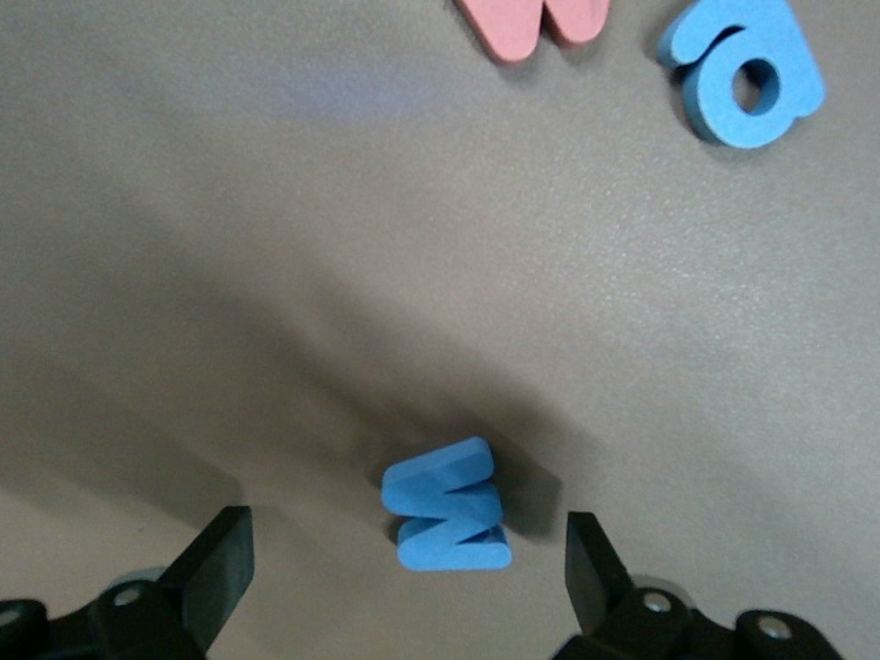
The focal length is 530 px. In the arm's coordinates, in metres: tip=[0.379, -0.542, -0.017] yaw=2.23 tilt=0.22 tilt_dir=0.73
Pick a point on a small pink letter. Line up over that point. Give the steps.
Small pink letter: at (505, 24)
Spot straight below the gripper: (410, 537)
Gap right in the picture: about 0.025 m
Gap up in the picture: about 0.136 m
Picture right, in the arm's axes = (cos(yaw), sin(yaw)) = (cos(2.23), sin(2.23)) = (-0.612, 0.790)
Picture up, in the arm's axes = (-sin(yaw), cos(yaw)) = (-0.790, -0.612)
Move = gap right * picture right + gap up * picture up = 0.025 * (-0.612, 0.790) + 0.136 * (-0.790, -0.612) = (-0.123, -0.063) m
Goal = tip + move = (0.379, -0.542) + (-0.123, -0.063) = (0.256, -0.605) m
Distance to move = sqrt((-0.123)^2 + (-0.063)^2) = 0.138 m
Lined up to begin with (within 0.02 m)? 0.138 >= 0.02, so no
